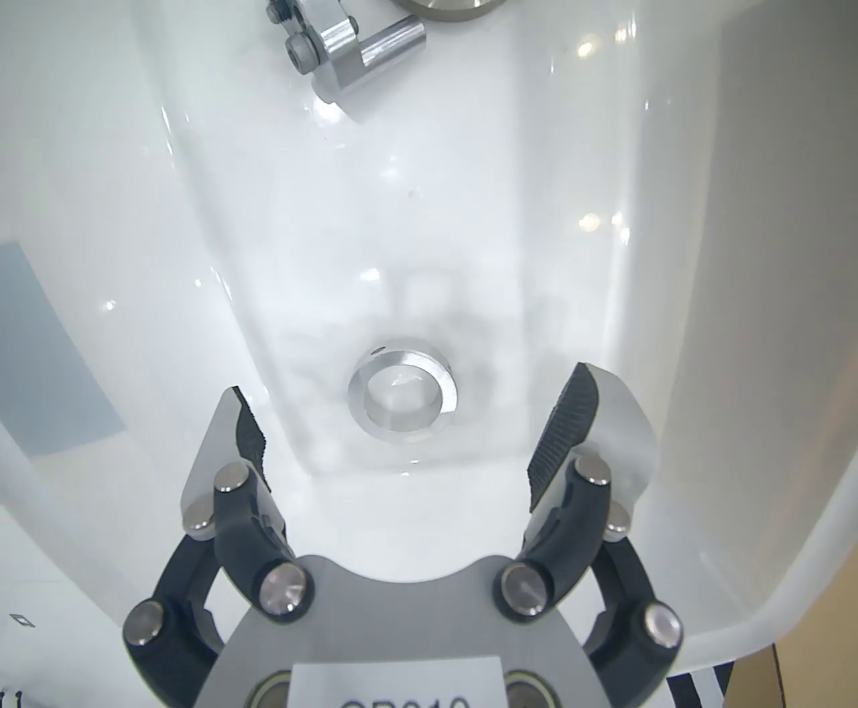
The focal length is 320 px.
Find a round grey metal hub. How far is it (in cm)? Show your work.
Pixel: (403, 397)
Edges: (349, 410), (451, 375)
Apparent span = √((451 - 349)² + (410 - 375)²) = 108 px
True span ≈ 5.4 cm
Distance = focal length × true span / apparent span = 320 × 5.4 / 108 = 16.0 cm
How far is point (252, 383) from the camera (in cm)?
15.9
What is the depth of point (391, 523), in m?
0.200
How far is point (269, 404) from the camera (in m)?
0.165
